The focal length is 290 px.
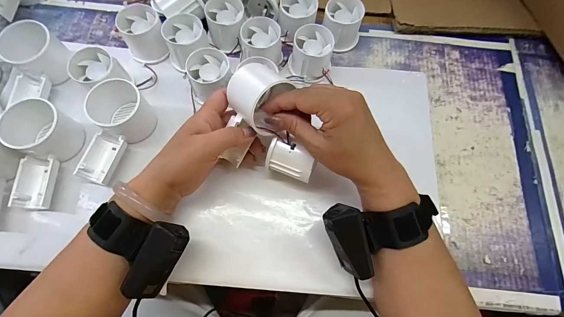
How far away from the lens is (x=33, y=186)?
0.318 meters

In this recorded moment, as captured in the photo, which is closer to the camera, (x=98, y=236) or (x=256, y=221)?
(x=98, y=236)

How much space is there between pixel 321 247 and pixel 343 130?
148 millimetres

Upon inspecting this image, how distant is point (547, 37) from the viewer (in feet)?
1.364

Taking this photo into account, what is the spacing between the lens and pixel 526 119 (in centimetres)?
38.4

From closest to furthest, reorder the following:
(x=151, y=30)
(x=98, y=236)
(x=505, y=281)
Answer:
(x=98, y=236) → (x=505, y=281) → (x=151, y=30)

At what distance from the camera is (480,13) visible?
436 millimetres

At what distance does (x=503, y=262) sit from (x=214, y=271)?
32.1 centimetres

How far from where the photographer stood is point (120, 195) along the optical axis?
270 millimetres

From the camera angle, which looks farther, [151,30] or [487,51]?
[487,51]

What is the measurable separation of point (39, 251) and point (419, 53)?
1.766ft

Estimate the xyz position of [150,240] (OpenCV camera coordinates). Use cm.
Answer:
(-11.7, 7.3, 25.7)

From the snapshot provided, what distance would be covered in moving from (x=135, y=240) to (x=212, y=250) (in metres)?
0.082

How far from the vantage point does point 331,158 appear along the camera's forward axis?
0.259 meters

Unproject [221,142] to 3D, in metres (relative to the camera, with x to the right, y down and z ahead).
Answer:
(-0.057, -0.015, 0.271)

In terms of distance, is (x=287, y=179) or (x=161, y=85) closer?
(x=287, y=179)

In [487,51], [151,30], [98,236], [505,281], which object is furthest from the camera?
[487,51]

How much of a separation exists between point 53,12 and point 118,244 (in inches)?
14.99

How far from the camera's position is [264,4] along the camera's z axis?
397mm

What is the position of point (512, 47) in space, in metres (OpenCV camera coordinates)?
(0.337, -0.162, 0.420)

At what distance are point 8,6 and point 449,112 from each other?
0.600 metres

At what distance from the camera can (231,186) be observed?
0.342 metres

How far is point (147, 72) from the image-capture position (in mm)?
389
